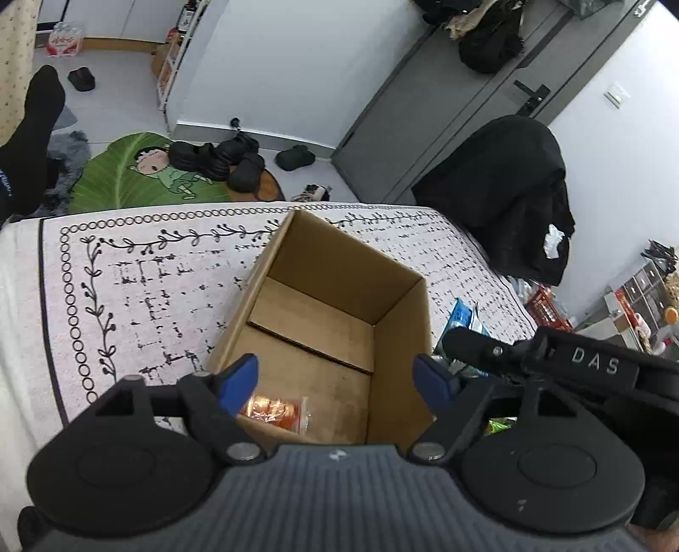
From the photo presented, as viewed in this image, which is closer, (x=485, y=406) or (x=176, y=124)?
(x=485, y=406)

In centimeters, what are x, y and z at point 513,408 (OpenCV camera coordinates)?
(5.4, 3.8, 7.9)

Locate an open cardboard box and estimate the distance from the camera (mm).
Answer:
[399, 314], 324 mm

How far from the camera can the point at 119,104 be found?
1006 millimetres

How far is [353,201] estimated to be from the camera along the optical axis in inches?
60.40

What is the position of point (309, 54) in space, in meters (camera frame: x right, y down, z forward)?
(-0.110, -0.949, 1.056)

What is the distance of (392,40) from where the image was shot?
3.717ft

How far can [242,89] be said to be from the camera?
1066 millimetres

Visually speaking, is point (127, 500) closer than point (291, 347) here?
Yes

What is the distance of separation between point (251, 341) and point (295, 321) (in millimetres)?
54

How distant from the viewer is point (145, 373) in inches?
8.34

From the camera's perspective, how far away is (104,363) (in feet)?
0.627

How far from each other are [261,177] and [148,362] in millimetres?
1137

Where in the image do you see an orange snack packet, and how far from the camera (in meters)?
[276,412], 0.229 meters

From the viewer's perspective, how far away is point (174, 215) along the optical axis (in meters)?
0.307

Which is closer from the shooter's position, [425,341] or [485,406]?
[485,406]

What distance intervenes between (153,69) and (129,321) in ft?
6.219

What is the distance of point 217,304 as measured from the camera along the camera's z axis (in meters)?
0.290

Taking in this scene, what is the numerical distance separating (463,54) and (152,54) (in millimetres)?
1888
